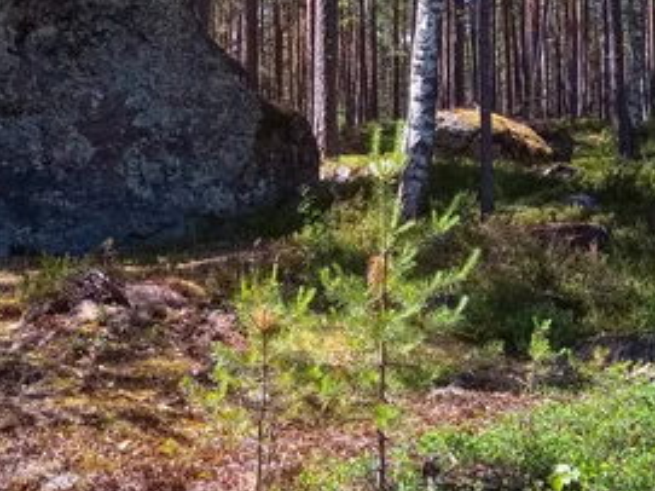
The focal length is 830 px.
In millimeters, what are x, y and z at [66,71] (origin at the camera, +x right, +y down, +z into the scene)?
(-3514, -2328, 10646)

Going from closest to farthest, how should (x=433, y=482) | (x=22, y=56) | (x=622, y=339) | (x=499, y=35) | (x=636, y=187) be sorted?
1. (x=433, y=482)
2. (x=622, y=339)
3. (x=22, y=56)
4. (x=636, y=187)
5. (x=499, y=35)

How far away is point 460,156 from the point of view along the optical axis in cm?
1630

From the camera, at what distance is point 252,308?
4.28m

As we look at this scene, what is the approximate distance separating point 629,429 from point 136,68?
8373mm

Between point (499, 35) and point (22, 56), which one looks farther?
point (499, 35)

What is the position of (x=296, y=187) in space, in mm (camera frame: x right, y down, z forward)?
(-490, -880, 12435)

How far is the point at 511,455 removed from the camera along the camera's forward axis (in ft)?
13.9

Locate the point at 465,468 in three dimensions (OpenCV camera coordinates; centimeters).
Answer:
(63, 103, 424)

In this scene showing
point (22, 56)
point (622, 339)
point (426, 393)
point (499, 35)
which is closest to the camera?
point (426, 393)

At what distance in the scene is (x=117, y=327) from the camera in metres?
6.60

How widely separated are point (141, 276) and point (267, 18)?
1456 inches

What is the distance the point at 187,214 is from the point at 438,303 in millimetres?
4786

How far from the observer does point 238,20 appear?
3093cm

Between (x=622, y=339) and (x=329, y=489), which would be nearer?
(x=329, y=489)

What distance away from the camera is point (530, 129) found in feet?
62.0

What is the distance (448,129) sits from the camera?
17.6 meters

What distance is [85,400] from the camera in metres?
5.42

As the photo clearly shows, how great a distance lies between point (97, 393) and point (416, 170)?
5143mm

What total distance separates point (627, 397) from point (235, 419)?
2333 millimetres

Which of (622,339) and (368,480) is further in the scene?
(622,339)

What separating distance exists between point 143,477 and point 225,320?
2615 millimetres

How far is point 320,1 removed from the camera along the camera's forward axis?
12.8 m
